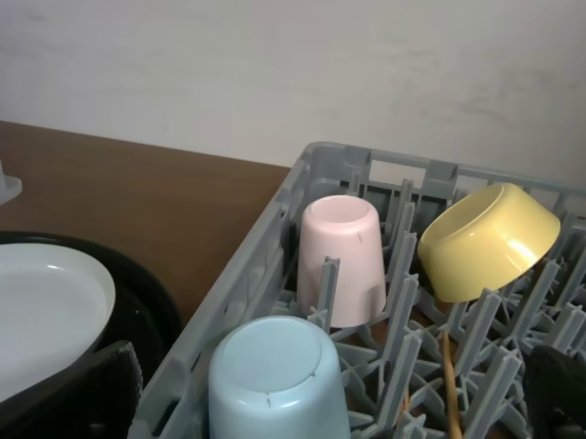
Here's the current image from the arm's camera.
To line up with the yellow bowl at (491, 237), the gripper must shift right.
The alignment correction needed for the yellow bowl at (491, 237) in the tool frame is 12.1 centimetres to the right and 6.3 centimetres down.
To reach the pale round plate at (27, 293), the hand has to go left.
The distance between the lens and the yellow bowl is 29.3 centimetres.
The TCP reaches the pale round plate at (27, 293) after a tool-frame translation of 24.9 centimetres to the left, 12.0 centimetres down and 19.6 centimetres forward.
